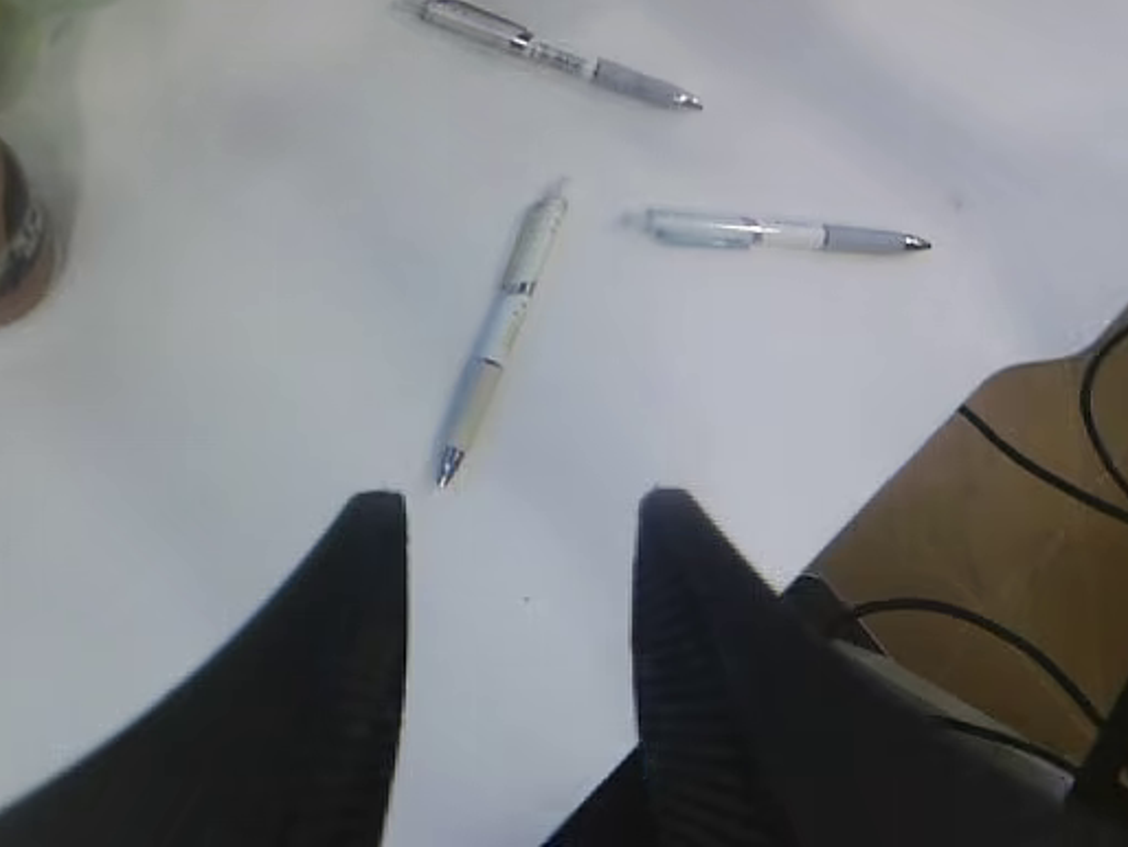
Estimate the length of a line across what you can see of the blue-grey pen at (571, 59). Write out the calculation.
Real span ≈ 14.3 cm
Edges: (414, 0), (700, 107)
Span in the image = √((700 - 414)² + (107 - 0)²) = 305 px
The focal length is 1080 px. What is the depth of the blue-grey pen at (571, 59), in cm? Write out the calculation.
Distance from the camera = focal length × real span / span in the image = 1080 × 14.3 / 305 = 50.6 cm
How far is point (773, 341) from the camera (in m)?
0.485
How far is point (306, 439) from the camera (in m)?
0.429
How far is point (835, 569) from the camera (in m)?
1.249
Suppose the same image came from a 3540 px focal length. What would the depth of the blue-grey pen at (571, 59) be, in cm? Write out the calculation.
Distance from the camera = focal length × real span / span in the image = 3540 × 14.3 / 305 = 166.0 cm
